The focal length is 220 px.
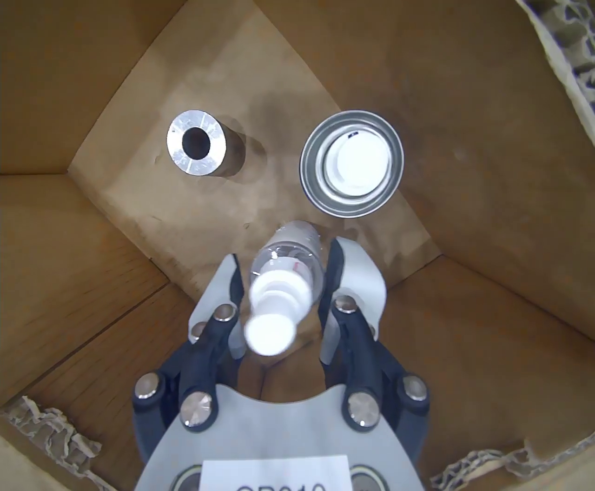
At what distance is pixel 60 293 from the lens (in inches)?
5.74

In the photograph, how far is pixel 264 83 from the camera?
170mm

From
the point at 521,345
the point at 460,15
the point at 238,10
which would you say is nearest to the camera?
the point at 460,15

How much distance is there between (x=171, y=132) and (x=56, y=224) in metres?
0.128

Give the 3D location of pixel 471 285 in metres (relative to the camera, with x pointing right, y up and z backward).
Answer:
(0.130, -0.031, -0.158)

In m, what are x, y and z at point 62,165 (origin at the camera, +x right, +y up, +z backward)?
(-0.208, 0.071, -0.193)

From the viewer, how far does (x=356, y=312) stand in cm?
8.6

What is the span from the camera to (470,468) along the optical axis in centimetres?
8.2

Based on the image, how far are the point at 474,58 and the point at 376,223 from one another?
0.445 ft

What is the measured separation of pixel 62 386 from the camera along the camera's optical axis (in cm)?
11.9

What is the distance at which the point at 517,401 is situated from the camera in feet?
0.299

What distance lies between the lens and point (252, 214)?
0.201m

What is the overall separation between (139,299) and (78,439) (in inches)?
3.99

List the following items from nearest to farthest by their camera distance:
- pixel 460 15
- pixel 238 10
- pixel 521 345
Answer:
pixel 460 15, pixel 521 345, pixel 238 10

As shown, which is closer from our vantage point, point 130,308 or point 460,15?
point 460,15

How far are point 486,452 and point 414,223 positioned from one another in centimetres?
15.1

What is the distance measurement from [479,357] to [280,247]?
0.125m

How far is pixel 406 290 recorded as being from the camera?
0.195 meters

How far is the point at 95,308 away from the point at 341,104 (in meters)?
0.234

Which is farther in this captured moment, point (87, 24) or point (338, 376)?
point (87, 24)

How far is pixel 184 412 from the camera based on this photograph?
56mm

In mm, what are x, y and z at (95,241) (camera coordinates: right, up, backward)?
(-168, 2, -188)

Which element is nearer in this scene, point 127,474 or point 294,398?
point 127,474
